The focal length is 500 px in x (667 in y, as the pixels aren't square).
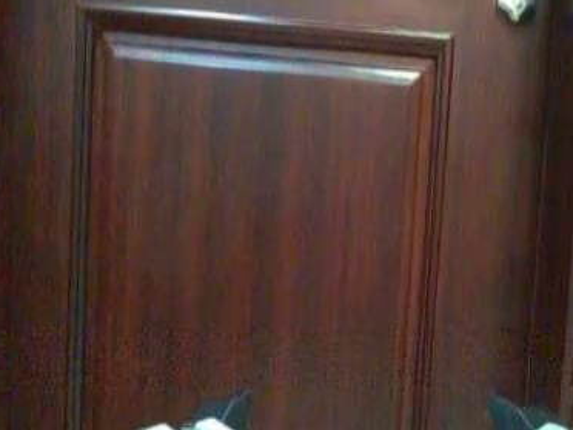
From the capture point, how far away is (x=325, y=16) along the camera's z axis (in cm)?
59.6

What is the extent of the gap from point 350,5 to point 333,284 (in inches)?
9.86

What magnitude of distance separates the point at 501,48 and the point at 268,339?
38.2cm

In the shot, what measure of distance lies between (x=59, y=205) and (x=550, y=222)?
582mm

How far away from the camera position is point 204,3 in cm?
61.8

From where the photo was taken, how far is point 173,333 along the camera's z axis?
62.9 cm

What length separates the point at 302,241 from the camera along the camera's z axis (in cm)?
60.3

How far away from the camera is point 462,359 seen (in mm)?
574

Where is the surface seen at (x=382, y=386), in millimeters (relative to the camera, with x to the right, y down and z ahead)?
(119, 156, 591)

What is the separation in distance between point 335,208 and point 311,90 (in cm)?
11.0

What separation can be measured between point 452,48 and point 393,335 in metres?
0.266

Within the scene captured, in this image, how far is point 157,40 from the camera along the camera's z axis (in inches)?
24.67

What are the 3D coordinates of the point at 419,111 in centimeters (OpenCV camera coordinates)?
(16.0, -9.3, 58.1)

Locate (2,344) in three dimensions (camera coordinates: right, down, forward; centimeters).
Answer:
(-34.7, 12.1, 65.4)

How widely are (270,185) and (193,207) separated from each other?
96 mm

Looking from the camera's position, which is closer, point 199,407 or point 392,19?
point 392,19

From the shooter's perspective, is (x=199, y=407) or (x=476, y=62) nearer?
(x=476, y=62)

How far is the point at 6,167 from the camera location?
25.59 inches

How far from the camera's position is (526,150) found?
0.560m

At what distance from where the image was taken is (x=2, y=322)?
0.653 metres
